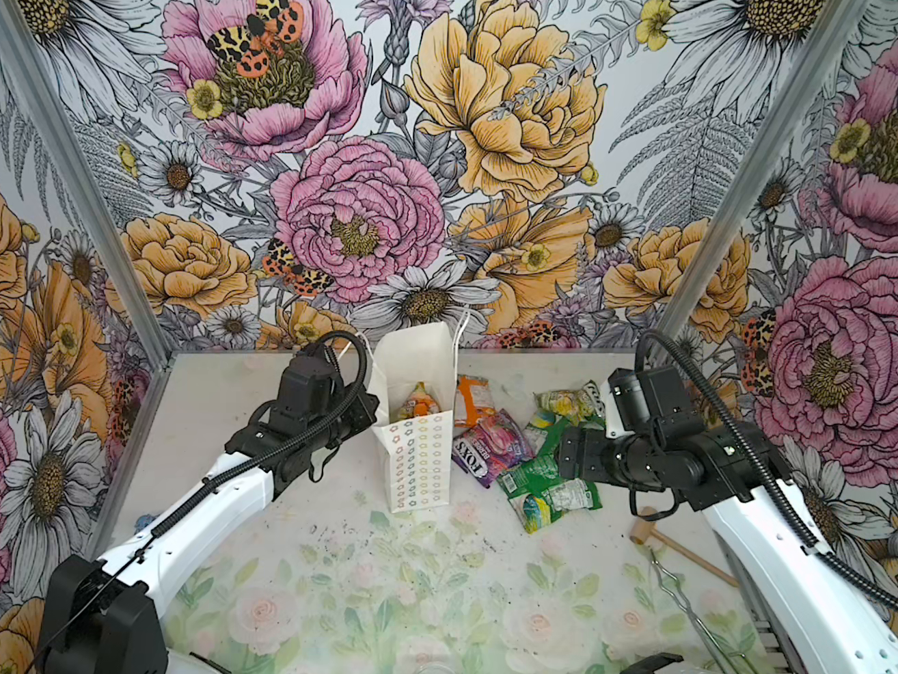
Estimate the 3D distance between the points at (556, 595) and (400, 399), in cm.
45.7
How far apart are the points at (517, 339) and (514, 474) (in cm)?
40.2
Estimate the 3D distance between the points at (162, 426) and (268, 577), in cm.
43.9
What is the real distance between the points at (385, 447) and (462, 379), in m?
0.415
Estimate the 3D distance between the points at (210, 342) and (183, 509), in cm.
83.3
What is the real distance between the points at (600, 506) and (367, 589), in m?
0.457
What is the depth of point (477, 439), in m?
1.038
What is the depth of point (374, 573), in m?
0.900
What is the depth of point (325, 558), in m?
0.917
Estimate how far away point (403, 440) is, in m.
0.803
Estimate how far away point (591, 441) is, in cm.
64.1
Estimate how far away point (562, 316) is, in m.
1.206
